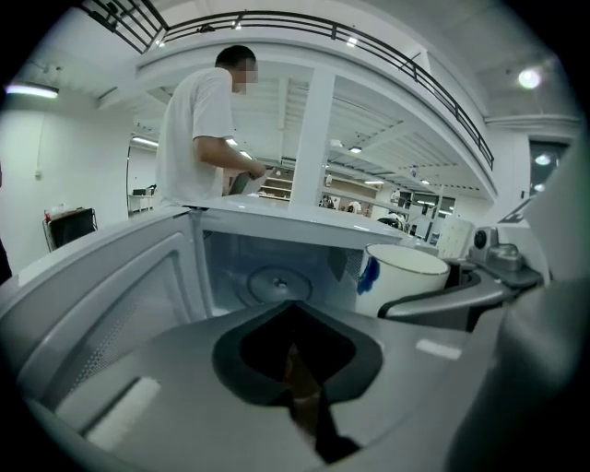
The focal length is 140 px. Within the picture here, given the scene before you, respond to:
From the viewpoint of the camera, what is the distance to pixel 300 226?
0.175m

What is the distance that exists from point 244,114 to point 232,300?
3.299m

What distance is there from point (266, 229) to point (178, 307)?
0.158 metres

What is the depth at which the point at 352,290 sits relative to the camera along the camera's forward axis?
25.2 centimetres

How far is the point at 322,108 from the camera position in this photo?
0.942m

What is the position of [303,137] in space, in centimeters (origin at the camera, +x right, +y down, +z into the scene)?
(8.5, -81.7, 102.2)

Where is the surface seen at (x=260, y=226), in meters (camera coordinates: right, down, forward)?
(-0.042, -0.012, 0.171)

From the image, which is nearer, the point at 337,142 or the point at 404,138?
the point at 337,142

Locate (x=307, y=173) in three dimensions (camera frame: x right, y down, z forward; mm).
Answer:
(117, -524, 1118)

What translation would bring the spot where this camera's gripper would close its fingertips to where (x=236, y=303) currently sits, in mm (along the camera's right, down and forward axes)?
(-125, 87, 148)

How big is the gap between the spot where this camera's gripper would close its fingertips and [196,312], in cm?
19.0

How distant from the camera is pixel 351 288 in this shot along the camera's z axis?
25.6 centimetres

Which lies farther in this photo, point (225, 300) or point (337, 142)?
point (337, 142)

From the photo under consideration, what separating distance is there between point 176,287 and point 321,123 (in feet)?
4.530

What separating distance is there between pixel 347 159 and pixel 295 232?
155.1 cm

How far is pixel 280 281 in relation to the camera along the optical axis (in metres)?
0.361

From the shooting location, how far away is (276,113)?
6.892 ft

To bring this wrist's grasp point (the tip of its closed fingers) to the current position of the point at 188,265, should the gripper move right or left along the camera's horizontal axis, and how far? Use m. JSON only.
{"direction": "left", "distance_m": 0.142}

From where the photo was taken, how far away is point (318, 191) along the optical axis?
3.947 ft

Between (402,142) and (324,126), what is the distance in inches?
90.21

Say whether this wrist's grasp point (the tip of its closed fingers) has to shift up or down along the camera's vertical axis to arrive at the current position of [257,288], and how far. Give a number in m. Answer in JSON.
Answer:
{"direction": "down", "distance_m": 0.075}

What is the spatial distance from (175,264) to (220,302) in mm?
156

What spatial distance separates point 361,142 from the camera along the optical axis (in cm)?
258.2

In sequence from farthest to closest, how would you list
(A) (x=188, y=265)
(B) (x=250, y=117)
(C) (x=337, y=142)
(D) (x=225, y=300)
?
(B) (x=250, y=117) > (C) (x=337, y=142) > (D) (x=225, y=300) > (A) (x=188, y=265)

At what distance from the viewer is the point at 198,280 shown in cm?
17.8

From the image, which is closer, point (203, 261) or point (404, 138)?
point (203, 261)

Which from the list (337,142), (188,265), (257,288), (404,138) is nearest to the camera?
(188,265)
